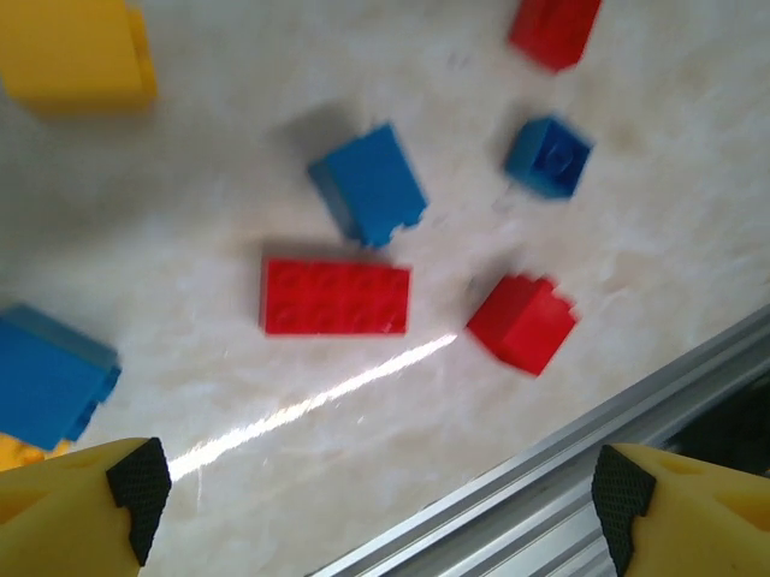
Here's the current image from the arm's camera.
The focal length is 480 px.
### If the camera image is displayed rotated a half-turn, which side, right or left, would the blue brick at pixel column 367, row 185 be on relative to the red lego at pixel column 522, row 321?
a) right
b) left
a

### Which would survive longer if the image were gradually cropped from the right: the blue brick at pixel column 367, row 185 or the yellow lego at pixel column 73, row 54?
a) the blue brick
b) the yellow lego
b

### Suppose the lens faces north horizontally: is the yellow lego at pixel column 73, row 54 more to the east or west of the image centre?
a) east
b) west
b

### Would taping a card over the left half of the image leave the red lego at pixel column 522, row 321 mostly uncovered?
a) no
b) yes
b

